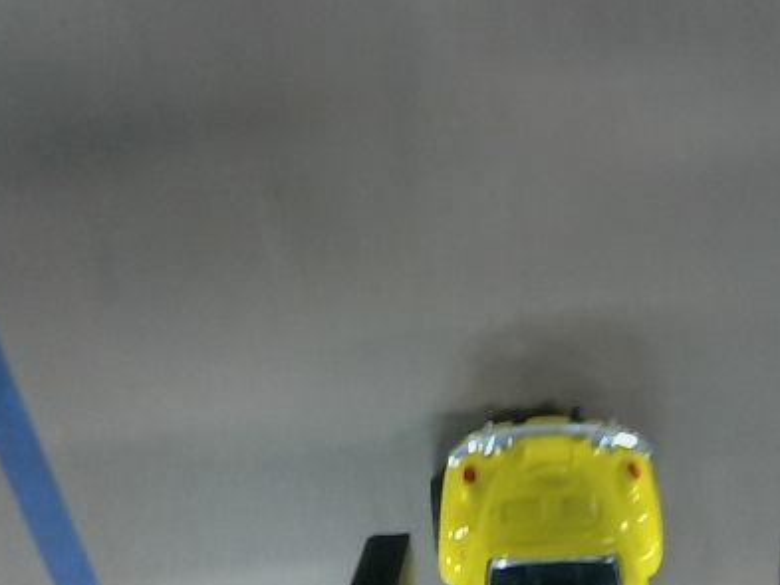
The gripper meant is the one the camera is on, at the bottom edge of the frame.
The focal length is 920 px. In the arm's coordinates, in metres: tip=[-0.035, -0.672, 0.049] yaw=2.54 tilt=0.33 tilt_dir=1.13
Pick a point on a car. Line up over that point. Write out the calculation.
Car: at (544, 498)
Where the gripper would land: (578, 502)
Error right in the image: about -0.007 m
Error up in the image: about -0.001 m
Image right, in the arm's axes = (cos(yaw), sin(yaw)) = (cos(2.54), sin(2.54)) = (-0.824, 0.566)
Image up, in the arm's axes = (-sin(yaw), cos(yaw)) = (-0.566, -0.824)
Move = error right * image right + error up * image up = -0.007 * (-0.824, 0.566) + (-0.001) * (-0.566, -0.824) = (0.006, -0.003) m
Target = tip + move = (-0.035, -0.672) + (0.006, -0.003) = (-0.029, -0.675) m
Distance to move = sqrt(0.006^2 + (-0.003)^2) = 0.007 m
Lined up to begin with (within 0.02 m)? 0.007 < 0.02, so yes
